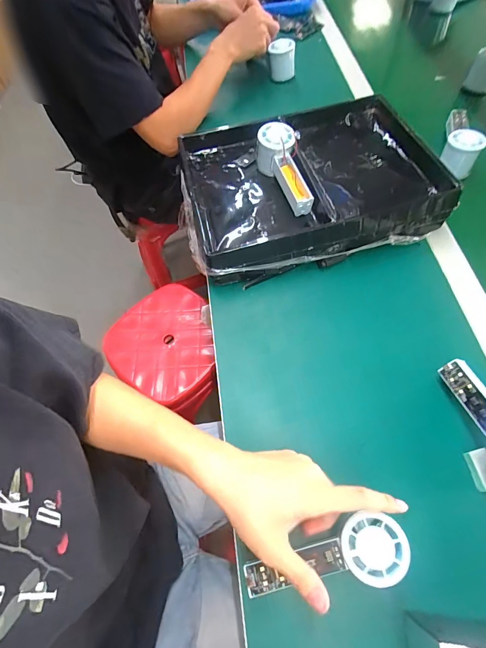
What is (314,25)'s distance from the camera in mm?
880

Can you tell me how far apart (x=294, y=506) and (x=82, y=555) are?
184 mm

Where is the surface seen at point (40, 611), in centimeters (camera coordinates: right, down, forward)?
(-13.4, 19.0, 22.4)

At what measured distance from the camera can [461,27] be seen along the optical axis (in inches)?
38.69

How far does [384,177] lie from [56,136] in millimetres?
2302

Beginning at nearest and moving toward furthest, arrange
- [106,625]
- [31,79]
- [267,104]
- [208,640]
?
[106,625]
[208,640]
[31,79]
[267,104]

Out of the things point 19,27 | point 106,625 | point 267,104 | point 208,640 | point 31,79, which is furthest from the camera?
point 267,104

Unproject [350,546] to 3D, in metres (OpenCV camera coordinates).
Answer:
(0.099, 0.204, 0.311)

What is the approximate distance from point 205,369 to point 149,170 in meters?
0.51

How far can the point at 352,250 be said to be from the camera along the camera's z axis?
0.51 metres

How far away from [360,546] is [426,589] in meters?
0.10

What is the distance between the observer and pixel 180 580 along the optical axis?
47.8 cm

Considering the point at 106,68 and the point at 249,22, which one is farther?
the point at 249,22

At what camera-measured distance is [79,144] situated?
0.83 m

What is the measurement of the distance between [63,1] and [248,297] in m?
0.54

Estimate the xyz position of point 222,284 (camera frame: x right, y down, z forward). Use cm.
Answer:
(-3.1, -5.9, 50.8)

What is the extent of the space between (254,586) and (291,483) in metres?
0.10

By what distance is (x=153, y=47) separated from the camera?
0.80 metres

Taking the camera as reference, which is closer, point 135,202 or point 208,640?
point 208,640

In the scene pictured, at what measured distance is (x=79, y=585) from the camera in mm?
267

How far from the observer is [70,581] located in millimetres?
256

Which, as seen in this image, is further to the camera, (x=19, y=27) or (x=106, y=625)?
(x=19, y=27)

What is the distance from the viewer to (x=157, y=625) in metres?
0.42
